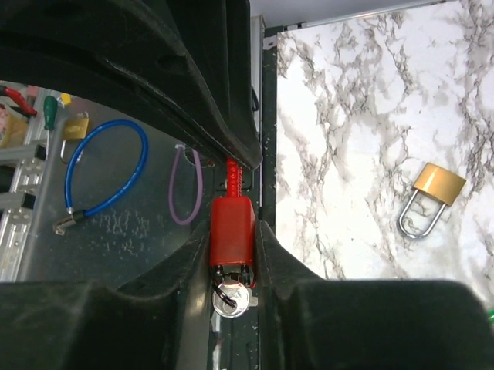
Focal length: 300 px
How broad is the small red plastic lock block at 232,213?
1.7 cm
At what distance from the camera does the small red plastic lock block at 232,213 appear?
12.6 cm
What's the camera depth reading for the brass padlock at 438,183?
43.6 cm
